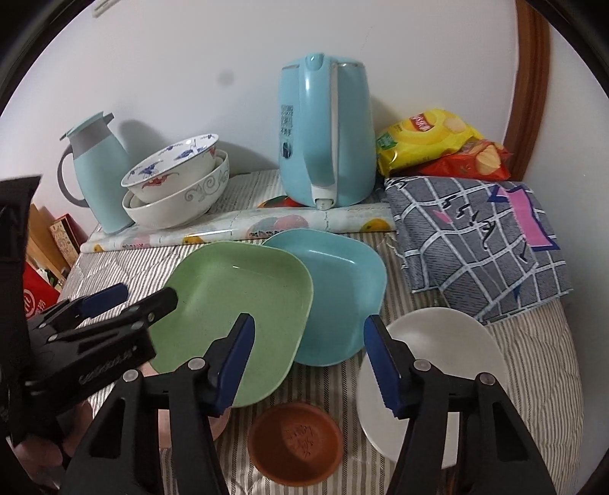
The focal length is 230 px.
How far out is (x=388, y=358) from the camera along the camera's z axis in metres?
0.080

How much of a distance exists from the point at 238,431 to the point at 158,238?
286 mm

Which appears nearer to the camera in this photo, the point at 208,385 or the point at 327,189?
the point at 208,385

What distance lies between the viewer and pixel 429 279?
0.735 ft

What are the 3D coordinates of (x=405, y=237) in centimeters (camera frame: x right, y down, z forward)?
(10.4, -2.5, 24.0)

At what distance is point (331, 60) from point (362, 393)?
274mm

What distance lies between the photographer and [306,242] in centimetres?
27.0

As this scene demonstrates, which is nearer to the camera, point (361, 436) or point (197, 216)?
point (361, 436)

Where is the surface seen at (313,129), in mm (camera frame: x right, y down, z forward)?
(3, -119, 191)

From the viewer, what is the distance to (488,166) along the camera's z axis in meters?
0.232

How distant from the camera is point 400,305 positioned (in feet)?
0.751

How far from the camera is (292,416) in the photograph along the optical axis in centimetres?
15.3

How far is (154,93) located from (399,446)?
0.589m

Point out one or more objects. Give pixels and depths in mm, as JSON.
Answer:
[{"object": "green plate", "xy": [236, 304], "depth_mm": 204}]

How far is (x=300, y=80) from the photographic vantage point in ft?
0.580

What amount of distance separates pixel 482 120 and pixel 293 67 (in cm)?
40.4

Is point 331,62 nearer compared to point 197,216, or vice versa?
point 331,62

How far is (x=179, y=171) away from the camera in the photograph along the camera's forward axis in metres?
0.263
